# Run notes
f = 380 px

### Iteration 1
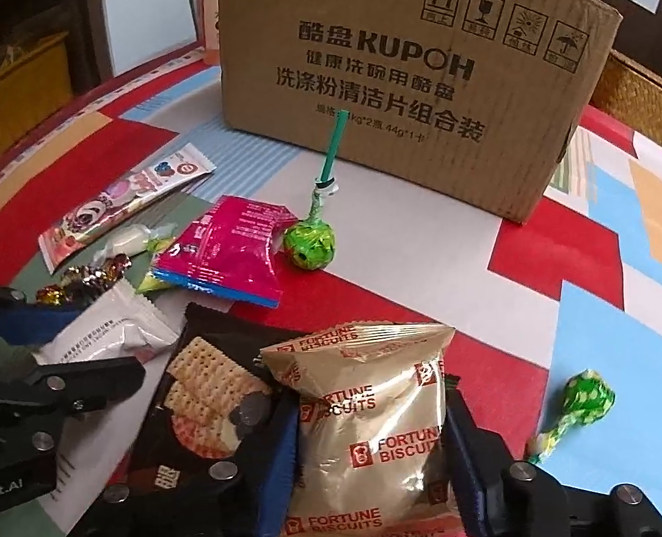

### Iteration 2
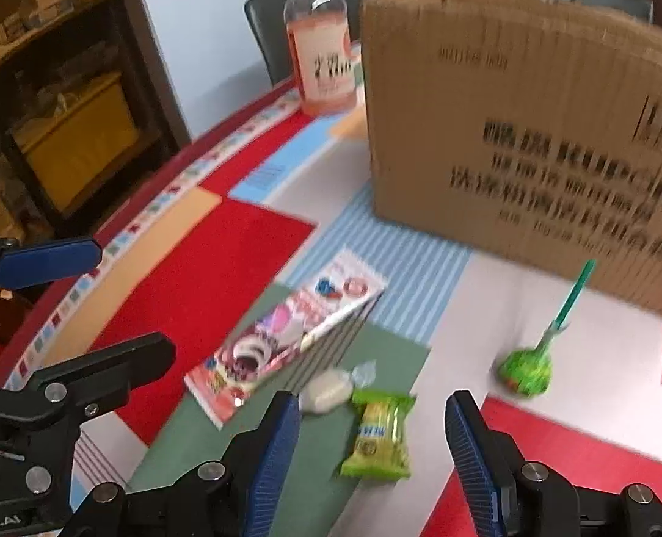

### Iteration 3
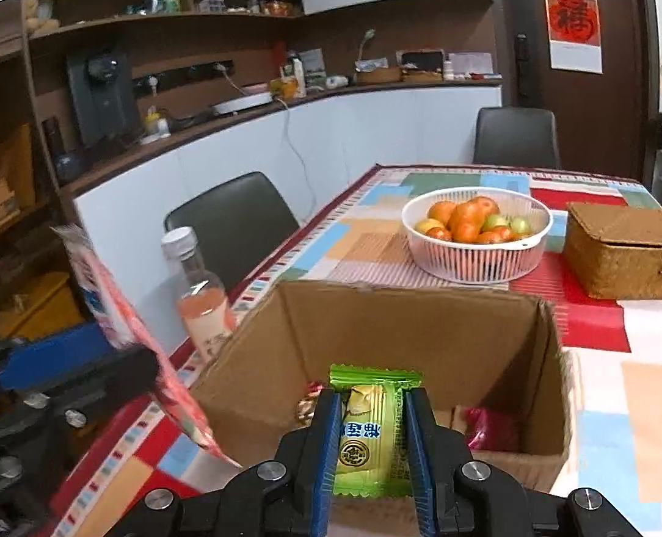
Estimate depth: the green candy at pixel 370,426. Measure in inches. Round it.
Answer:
4 in
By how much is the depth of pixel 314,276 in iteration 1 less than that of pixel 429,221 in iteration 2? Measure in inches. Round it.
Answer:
2 in
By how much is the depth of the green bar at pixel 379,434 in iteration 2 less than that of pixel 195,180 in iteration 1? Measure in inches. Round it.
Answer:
3 in
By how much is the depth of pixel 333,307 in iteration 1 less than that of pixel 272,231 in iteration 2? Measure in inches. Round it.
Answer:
4 in
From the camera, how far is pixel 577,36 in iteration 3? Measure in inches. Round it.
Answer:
62 in
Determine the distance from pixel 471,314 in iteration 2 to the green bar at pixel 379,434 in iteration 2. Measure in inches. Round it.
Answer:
4 in
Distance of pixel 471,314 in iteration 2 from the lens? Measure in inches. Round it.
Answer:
8 in
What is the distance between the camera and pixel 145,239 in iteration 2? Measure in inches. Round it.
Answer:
12 in
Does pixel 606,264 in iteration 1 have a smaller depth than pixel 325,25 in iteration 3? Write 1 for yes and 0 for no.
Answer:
1
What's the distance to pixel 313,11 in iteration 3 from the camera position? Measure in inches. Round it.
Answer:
69 in
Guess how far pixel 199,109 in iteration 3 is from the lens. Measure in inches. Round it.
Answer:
65 in
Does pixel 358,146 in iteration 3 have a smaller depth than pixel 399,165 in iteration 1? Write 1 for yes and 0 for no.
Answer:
0
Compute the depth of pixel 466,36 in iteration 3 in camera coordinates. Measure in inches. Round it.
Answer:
69 in
